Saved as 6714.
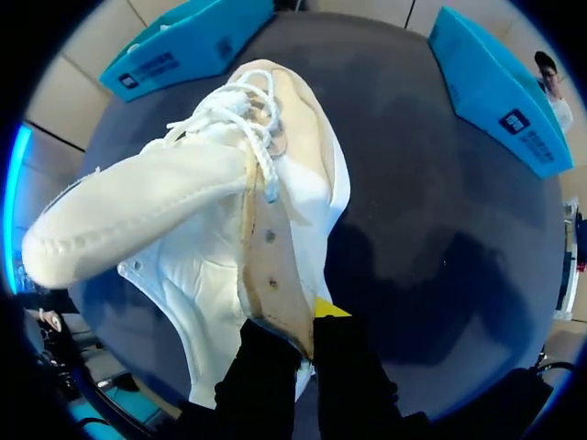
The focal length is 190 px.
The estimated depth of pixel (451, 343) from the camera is 18 centimetres.
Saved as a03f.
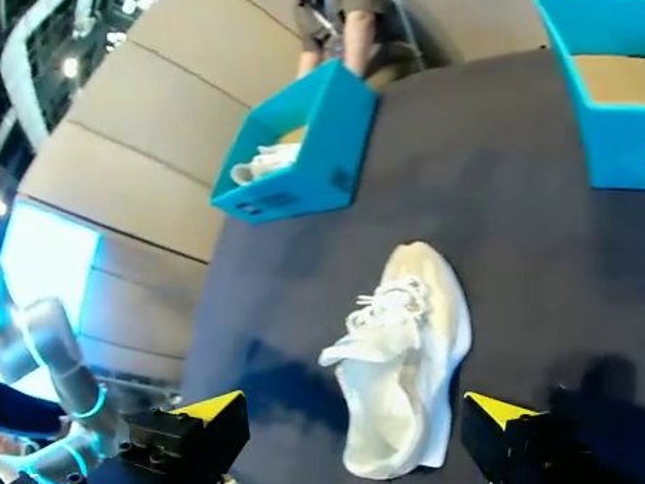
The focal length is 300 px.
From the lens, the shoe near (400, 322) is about 28 centimetres away.
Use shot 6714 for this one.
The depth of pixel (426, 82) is 22 centimetres.
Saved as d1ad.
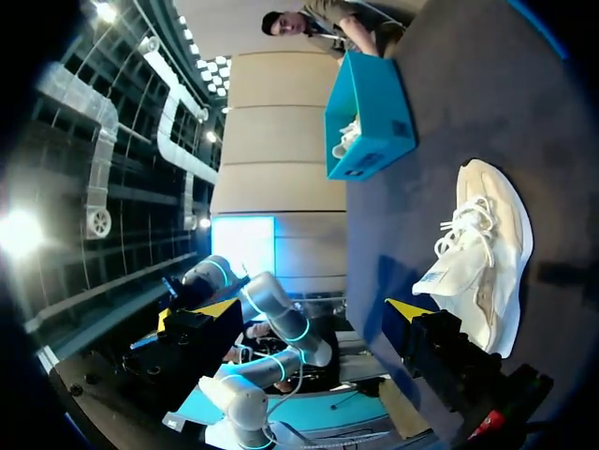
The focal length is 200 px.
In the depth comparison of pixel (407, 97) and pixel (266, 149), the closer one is pixel (407, 97).
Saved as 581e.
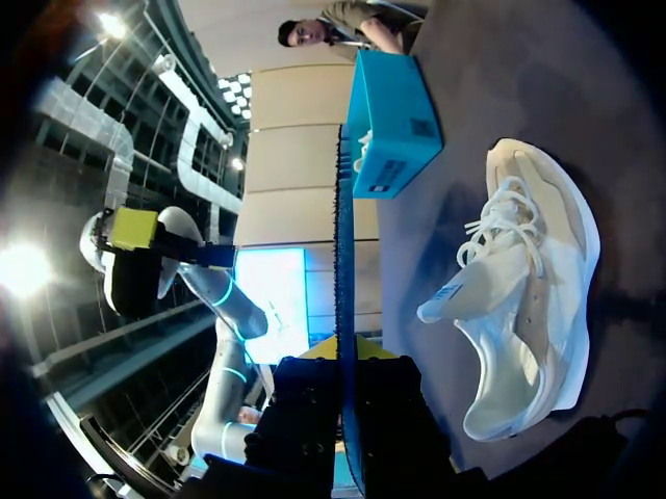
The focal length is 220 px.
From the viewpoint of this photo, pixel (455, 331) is 36 centimetres away.
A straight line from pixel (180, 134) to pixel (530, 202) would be 632 centimetres long.
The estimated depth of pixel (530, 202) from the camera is 12 centimetres.
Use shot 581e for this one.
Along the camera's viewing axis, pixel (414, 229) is 54 centimetres out.
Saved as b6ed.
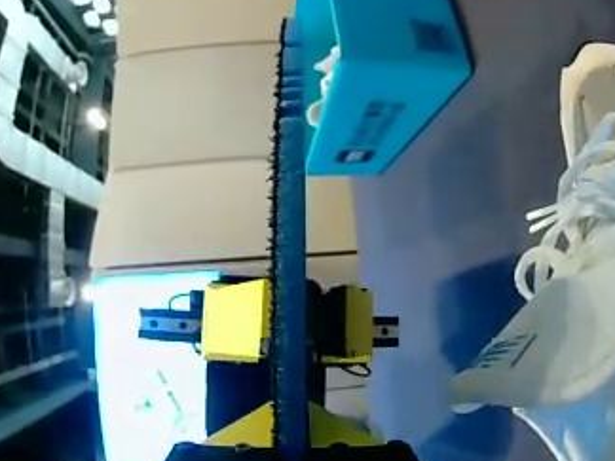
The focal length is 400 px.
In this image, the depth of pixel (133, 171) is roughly 215 centimetres.
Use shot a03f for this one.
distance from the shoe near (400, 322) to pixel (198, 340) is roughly 76 centimetres
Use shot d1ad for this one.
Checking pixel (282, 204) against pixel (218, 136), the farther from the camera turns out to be pixel (218, 136).
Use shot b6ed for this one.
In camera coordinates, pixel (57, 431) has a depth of 544 centimetres.
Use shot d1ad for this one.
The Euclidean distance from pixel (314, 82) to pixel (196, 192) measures 589 centimetres.
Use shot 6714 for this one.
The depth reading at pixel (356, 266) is 20 centimetres.
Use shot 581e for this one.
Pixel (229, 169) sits 615 centimetres from the camera.
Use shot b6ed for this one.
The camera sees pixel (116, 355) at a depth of 166 centimetres.
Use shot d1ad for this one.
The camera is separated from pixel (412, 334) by 7 centimetres.
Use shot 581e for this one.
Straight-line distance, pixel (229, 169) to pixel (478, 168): 770 centimetres.
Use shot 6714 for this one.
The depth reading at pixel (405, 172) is 21 centimetres.
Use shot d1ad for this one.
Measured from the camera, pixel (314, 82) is 202 centimetres away.
